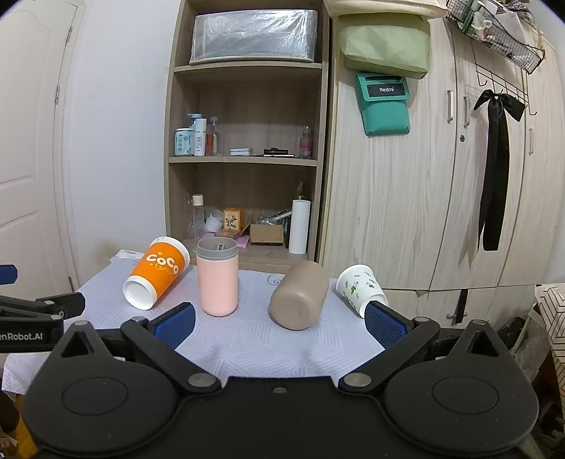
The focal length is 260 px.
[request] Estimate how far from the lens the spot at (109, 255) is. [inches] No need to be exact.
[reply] Seen from the camera, the spot at (109, 255) lies at a depth of 48 in.
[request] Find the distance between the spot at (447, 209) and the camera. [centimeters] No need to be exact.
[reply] From where the picture was taken, the spot at (447, 209) is about 67 cm away.
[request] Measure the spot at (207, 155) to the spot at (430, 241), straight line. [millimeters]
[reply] The distance separating the spot at (207, 155) and the spot at (430, 241) is roughly 751 mm.
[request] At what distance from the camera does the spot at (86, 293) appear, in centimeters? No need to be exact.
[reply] The depth of the spot at (86, 293) is 38 cm.
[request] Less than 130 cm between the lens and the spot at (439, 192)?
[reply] yes
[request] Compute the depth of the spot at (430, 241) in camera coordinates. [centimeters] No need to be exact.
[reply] Along the camera's viewing axis, the spot at (430, 241) is 70 cm out.
